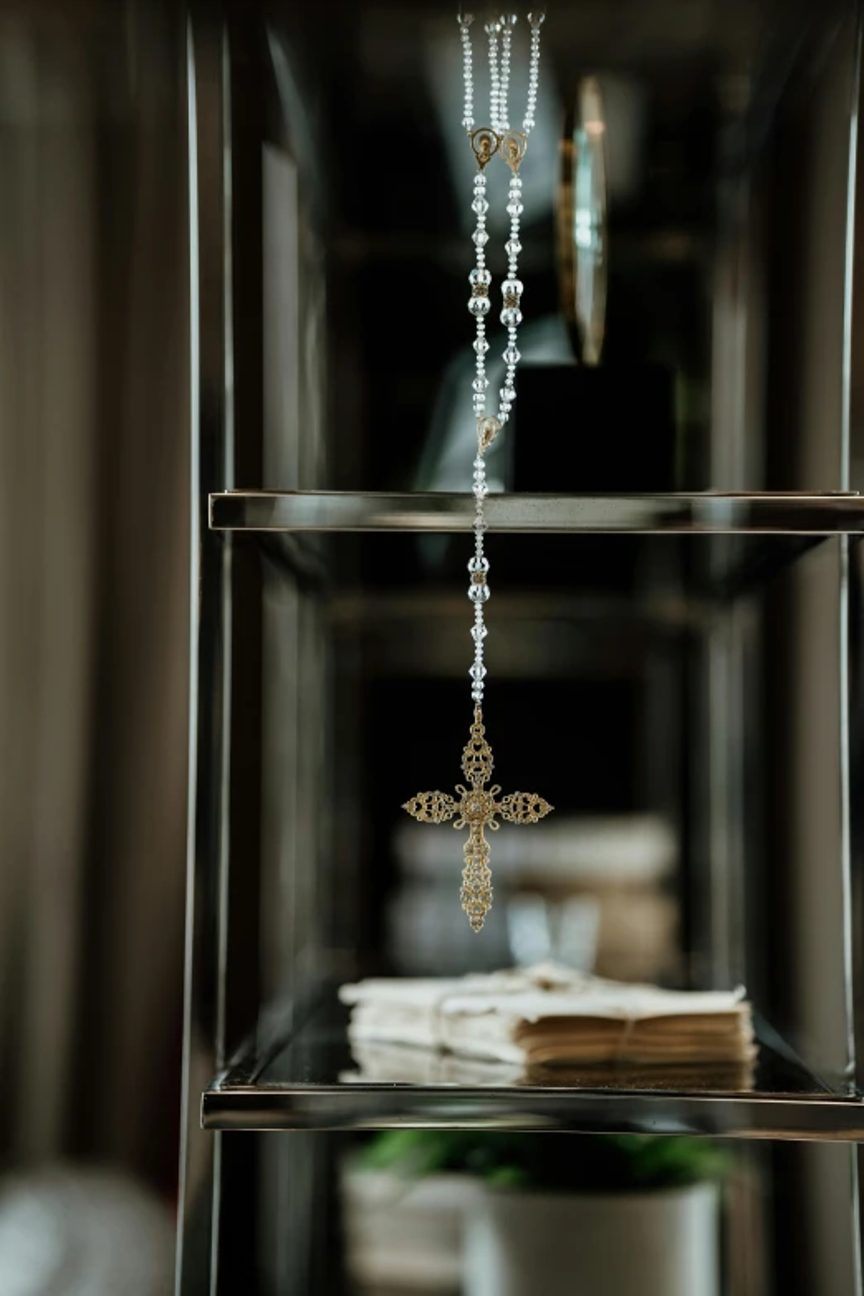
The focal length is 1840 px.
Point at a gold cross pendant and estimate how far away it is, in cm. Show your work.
Pixel: (477, 818)
Endpoints: (477, 707), (477, 931)
Size in the image = 931 - 707 = 224 px
Real size: about 8.7 cm
Depth = focal length * real size / size in the image = 1840 * 8.7 / 224 = 71.5 cm
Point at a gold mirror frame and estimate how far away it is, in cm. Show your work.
Pixel: (583, 222)
Endpoints: (583, 361), (586, 76)
Size in the image = sqrt((586 - 583)^2 + (361 - 76)^2) = 285 px
Real size: about 12.0 cm
Depth = focal length * real size / size in the image = 1840 * 12.0 / 285 = 77.5 cm
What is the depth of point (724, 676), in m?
0.883
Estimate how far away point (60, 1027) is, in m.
0.713
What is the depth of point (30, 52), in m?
0.741
